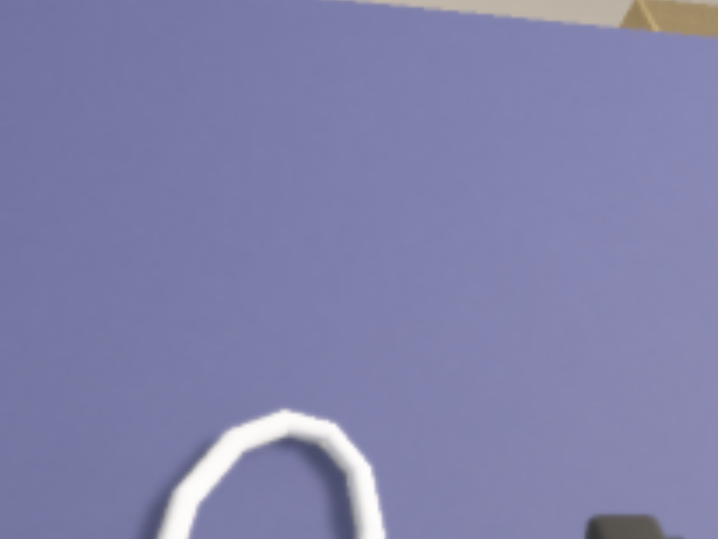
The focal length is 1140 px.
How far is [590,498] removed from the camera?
6.30 inches

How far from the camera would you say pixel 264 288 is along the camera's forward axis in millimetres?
168

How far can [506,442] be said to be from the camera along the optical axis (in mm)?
162

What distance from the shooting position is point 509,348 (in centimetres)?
17.4

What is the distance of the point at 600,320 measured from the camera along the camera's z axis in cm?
18.3

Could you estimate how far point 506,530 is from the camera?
0.153 meters

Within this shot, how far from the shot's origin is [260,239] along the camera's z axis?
0.174m

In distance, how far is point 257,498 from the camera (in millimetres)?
145
